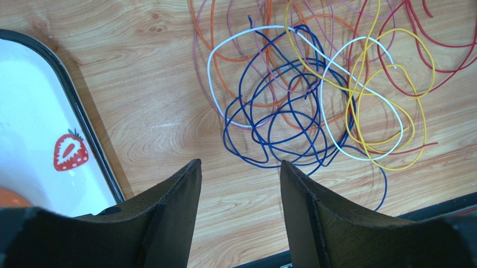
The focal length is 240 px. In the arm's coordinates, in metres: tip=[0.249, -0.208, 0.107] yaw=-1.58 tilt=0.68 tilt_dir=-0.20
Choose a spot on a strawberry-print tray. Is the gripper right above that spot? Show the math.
Strawberry-print tray: at (55, 169)
Going straight down, the gripper lands at: (226, 136)
Gap right in the picture ≈ -0.161 m
Gap up in the picture ≈ -0.029 m
Picture right, in the arm's axes = (cos(yaw), sin(yaw)) = (cos(-1.58), sin(-1.58)) = (-0.009, -1.000)
Picture up, in the arm's axes = (-sin(yaw), cos(yaw)) = (1.000, -0.009)
Move = gap right · picture right + gap up · picture up = -0.161 · (-0.009, -1.000) + (-0.029) · (1.000, -0.009) = (-0.028, 0.161) m
Target = tip + move = (0.249, -0.208) + (-0.028, 0.161) = (0.221, -0.047) m
Length of the move = √((-0.028)² + 0.161²) = 0.163 m
Lined up (within 0.02 m)? 0.163 ≥ 0.02, so no
